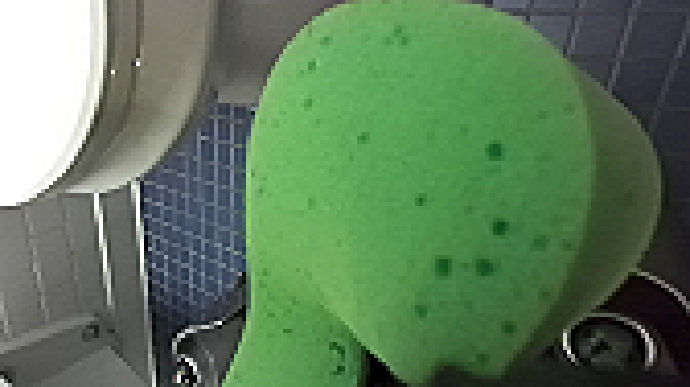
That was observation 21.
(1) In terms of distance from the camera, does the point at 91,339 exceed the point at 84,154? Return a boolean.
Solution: true
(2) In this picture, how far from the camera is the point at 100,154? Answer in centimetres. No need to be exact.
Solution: 25
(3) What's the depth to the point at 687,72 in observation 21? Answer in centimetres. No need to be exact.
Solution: 41
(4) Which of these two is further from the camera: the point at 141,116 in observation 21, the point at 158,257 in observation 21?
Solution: point at 158,257 in observation 21
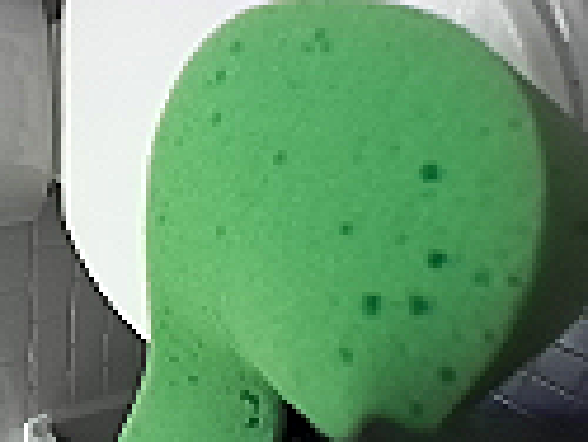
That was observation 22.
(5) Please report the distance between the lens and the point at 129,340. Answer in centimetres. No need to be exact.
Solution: 95
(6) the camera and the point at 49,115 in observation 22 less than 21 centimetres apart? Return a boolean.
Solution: false
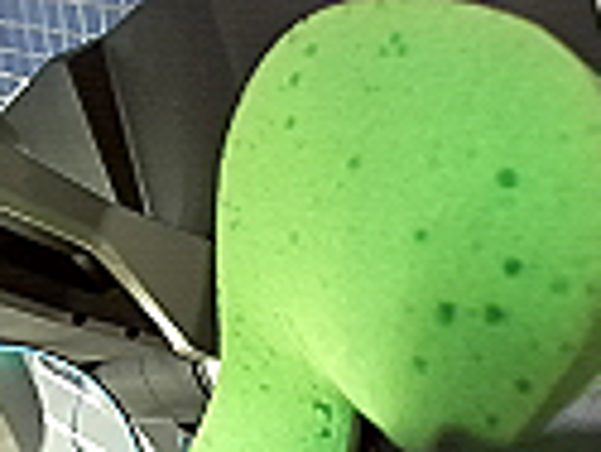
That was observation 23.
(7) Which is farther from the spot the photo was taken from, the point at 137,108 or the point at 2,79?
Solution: point at 2,79
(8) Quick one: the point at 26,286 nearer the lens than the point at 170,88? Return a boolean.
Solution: true
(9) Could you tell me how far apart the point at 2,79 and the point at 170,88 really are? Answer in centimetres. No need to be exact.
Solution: 75
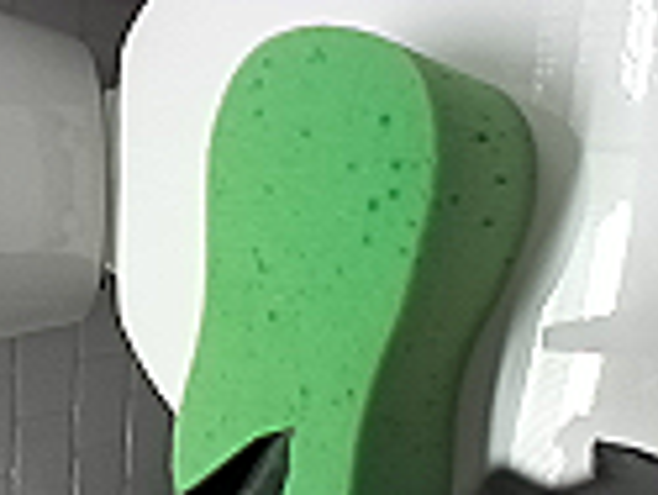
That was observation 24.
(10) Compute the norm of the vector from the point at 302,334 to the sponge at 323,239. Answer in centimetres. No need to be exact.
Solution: 3
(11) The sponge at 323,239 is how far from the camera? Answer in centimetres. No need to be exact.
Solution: 15
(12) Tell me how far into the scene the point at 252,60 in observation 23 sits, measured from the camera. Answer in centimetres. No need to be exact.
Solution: 33
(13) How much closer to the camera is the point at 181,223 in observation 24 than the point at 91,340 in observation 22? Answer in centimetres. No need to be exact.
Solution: 51
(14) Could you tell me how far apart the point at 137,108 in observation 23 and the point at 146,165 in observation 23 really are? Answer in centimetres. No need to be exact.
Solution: 6
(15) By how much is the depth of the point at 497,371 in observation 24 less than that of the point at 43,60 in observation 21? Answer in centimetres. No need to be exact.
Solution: 5
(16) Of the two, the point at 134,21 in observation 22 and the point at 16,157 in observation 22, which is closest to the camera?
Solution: point at 134,21 in observation 22
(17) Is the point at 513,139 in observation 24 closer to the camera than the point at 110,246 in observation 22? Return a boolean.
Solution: true
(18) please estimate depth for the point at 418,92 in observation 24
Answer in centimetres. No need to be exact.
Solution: 12
